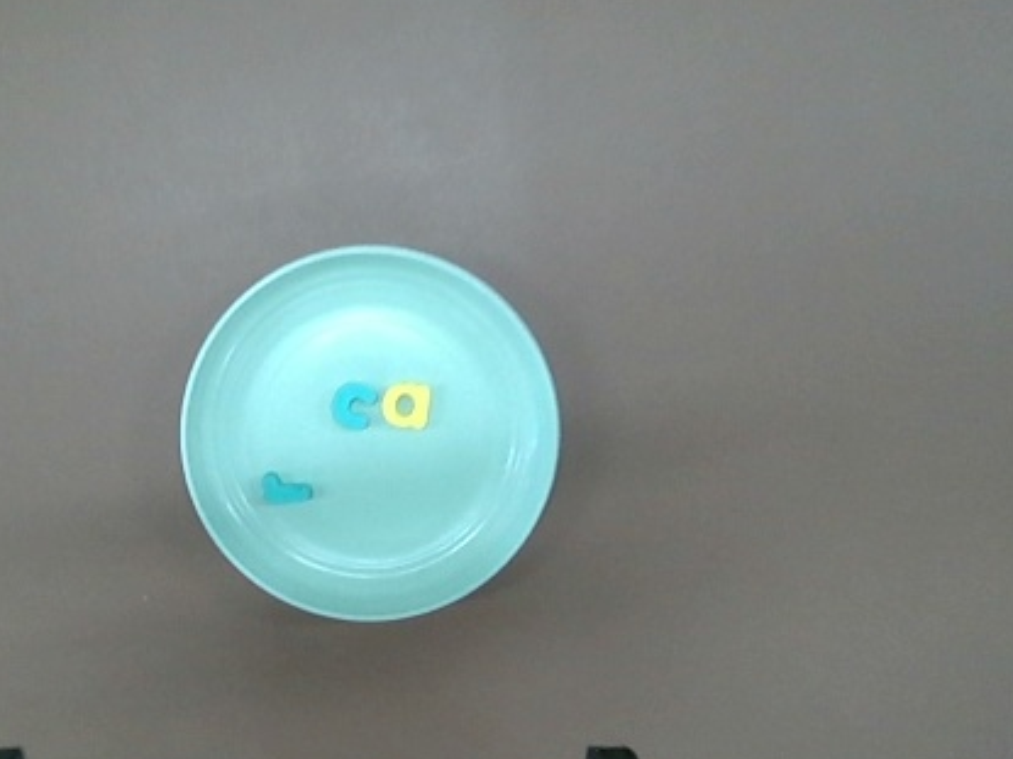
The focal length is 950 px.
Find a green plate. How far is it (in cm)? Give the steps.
Location: (374, 425)
Endpoints: (181, 433), (557, 433)
Span in pixels = 557 - 181 = 376 px
Actual span ~ 19.7 cm
Distance from the camera = focal length * actual span / span in pixels = 950 * 19.7 / 376 = 49.8 cm
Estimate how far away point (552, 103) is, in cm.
50.0
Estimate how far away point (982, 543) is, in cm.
53.0
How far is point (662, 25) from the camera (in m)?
0.495
